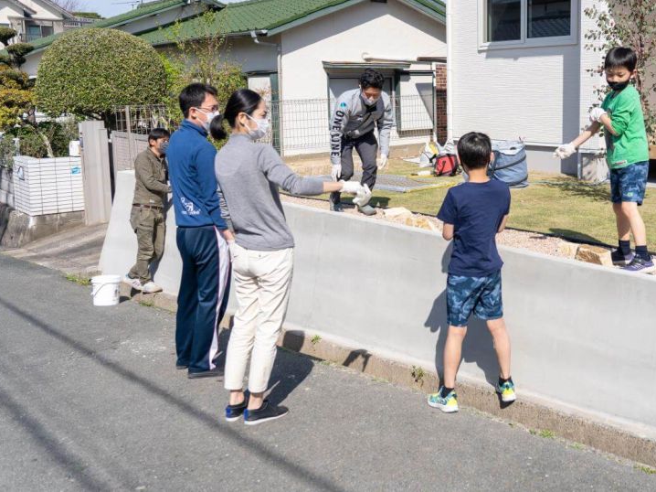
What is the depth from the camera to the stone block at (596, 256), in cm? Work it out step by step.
Edges: (576, 251), (611, 258)
True span parallel to the image plane ≈ 27.7 cm
Span in pixels = √((611 − 576)² + (258 − 251)²) = 36 px
Focal length ≈ 730 px
Distance = focal length × true span ÷ span in pixels = 730 × 27.7 ÷ 36 = 561.7 cm
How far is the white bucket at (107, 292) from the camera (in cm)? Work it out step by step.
Edges: (105, 274), (105, 306)
True span parallel to the image plane ≈ 33.2 cm
Span in pixels = 306 − 274 = 32 px
Distance = focal length × true span ÷ span in pixels = 730 × 33.2 ÷ 32 = 757.4 cm
